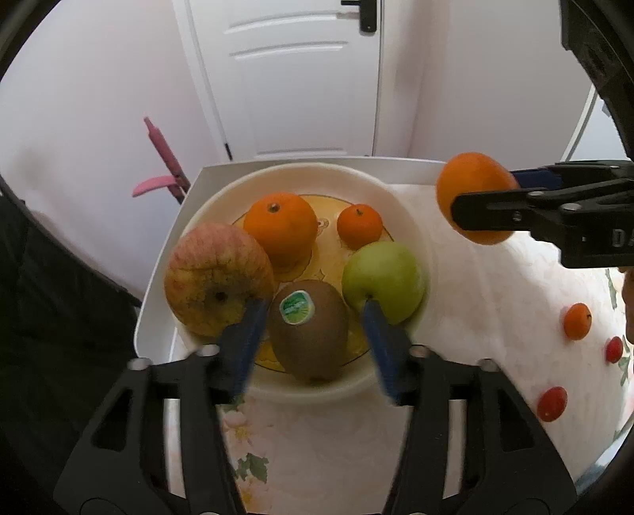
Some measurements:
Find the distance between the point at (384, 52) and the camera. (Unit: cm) 71.8 cm
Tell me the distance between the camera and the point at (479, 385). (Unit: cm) 5.5 cm
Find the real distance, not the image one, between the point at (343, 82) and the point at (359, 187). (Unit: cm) 89.7 cm
